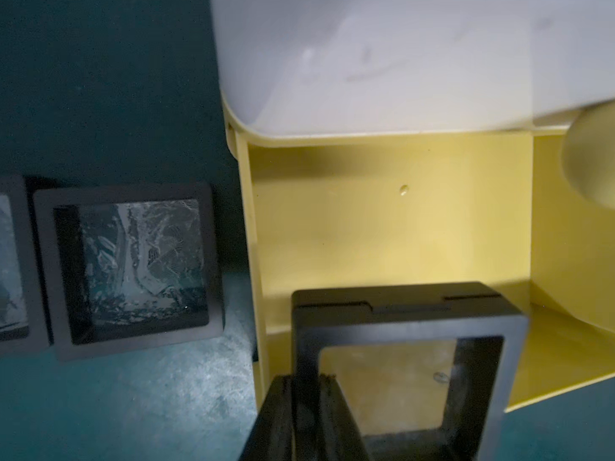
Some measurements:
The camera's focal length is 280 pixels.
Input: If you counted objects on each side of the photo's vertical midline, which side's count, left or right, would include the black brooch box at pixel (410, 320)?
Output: right
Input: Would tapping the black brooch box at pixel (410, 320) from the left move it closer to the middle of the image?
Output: no
